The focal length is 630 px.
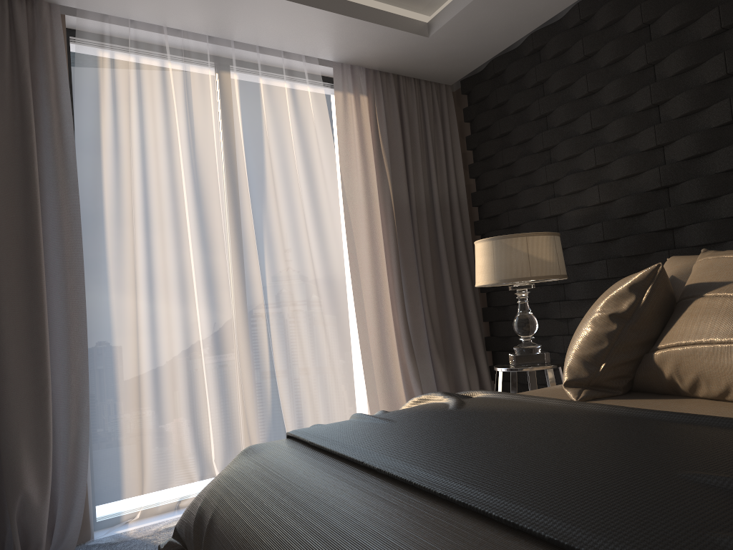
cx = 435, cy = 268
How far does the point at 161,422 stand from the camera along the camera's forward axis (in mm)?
3096

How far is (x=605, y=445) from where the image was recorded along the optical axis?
46.8 inches

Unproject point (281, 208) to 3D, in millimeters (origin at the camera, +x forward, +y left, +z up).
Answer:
(3645, 891, 347)

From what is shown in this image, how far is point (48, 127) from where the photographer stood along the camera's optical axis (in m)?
2.85

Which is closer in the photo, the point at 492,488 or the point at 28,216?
the point at 492,488

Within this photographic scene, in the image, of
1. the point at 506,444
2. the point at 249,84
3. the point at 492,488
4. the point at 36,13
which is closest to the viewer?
the point at 492,488

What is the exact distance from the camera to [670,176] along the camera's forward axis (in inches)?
116

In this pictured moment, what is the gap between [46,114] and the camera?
2.86 metres

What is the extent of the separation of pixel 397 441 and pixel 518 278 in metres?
1.61

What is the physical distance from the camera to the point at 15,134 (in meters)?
2.78

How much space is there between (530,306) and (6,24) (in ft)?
9.94

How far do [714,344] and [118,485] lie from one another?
2694mm

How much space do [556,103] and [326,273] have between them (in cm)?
168

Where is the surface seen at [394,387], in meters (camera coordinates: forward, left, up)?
(3.86, 0.25, -0.73)

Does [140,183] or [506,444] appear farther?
[140,183]

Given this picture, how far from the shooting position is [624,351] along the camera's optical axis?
1832mm

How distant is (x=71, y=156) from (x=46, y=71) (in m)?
0.39

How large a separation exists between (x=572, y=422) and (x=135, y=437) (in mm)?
2371

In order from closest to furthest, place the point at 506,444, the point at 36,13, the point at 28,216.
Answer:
the point at 506,444
the point at 28,216
the point at 36,13

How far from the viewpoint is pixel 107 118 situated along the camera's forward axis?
3.10m

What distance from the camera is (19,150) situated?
9.11ft

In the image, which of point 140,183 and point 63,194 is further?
point 140,183

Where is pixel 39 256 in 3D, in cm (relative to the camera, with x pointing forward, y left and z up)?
(272, 171, 5)
